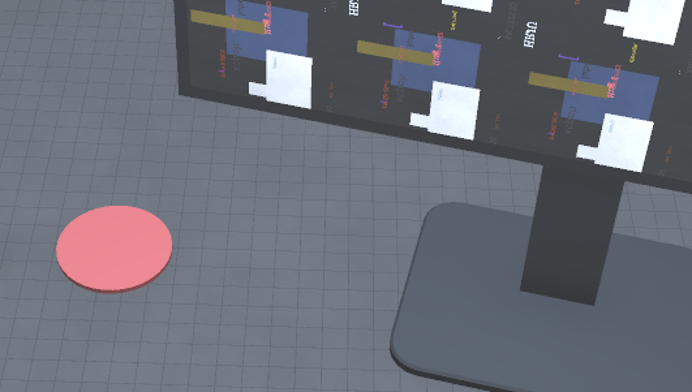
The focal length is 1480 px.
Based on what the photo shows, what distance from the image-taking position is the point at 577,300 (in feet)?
3.530

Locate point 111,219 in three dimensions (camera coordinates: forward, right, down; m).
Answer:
(1.126, -0.179, 0.018)

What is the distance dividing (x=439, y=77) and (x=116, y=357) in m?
0.305

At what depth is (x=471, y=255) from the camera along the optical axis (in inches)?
43.55

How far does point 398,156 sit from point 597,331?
23.1 centimetres

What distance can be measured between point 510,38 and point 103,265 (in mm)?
365

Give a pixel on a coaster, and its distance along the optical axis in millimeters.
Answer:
[114,249], 1105 millimeters

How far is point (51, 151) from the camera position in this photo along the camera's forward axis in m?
1.181

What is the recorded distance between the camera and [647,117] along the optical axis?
93.0 centimetres

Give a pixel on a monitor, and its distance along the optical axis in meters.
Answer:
[566,78], 0.924 meters

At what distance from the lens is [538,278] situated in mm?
1069

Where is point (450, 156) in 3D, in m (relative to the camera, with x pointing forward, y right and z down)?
(1.195, 0.084, -0.032)

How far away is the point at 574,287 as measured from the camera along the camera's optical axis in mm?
1067

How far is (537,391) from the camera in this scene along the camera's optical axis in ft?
3.346

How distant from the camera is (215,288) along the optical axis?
108.7 cm
